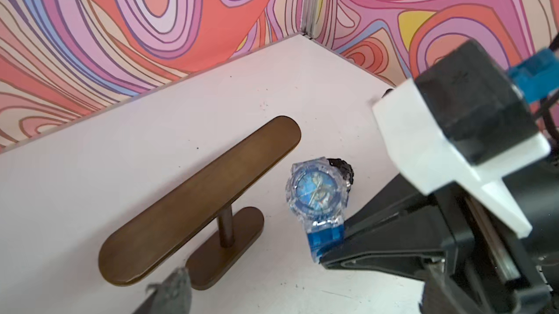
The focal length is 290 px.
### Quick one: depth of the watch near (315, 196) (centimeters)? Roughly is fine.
18 cm

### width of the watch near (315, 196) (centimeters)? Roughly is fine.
4 cm

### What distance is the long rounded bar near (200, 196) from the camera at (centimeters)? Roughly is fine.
30 cm

